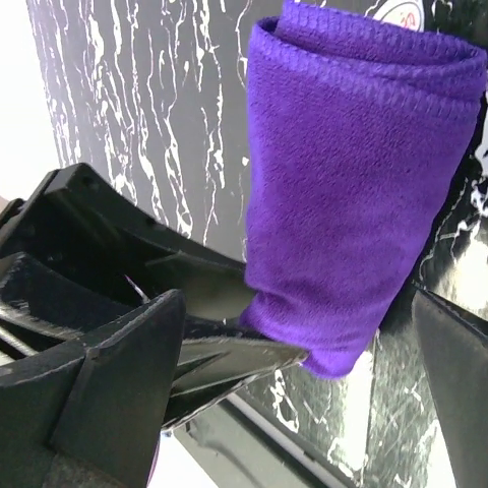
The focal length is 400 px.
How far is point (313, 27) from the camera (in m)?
0.111
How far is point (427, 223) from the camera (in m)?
0.147
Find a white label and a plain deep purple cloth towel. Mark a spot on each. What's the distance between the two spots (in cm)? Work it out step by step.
White label: pixel (397, 15), depth ≈ 16.4 cm
Plain deep purple cloth towel: pixel (365, 104), depth ≈ 11.1 cm
Difference in the image plane ≈ 6.1 cm
Depth difference = 16.4 − 11.1 = 5.3 cm
Total distance = √(difference in the image plane² + depth difference²) = √(6.1² + 5.3²) = 8.1 cm
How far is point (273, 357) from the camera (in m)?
0.176
